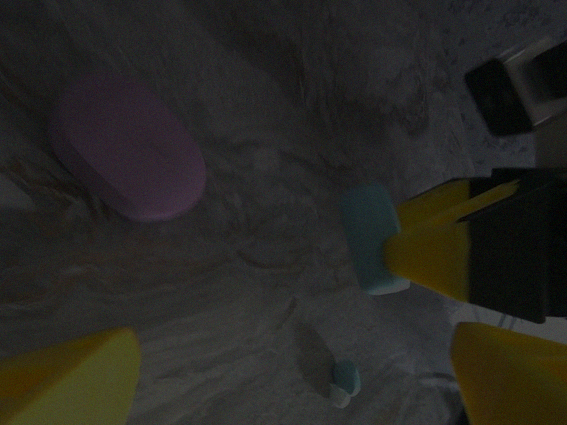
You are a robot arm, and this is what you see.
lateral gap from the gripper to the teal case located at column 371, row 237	right 0.037 meters
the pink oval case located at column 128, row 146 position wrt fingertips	left 0.059 meters; up 0.040 meters; forward 0.052 meters
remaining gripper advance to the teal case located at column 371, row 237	0.075 meters
